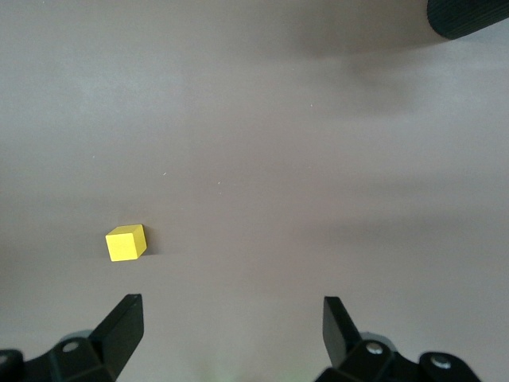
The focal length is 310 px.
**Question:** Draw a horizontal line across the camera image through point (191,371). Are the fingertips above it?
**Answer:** Yes.

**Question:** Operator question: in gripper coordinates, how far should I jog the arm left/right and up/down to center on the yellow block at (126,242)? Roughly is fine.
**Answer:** Left 21 centimeters, then down 7 centimeters.

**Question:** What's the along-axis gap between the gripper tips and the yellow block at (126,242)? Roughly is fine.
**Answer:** Approx. 37 centimeters.

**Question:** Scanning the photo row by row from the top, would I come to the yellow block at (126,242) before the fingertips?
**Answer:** Yes.

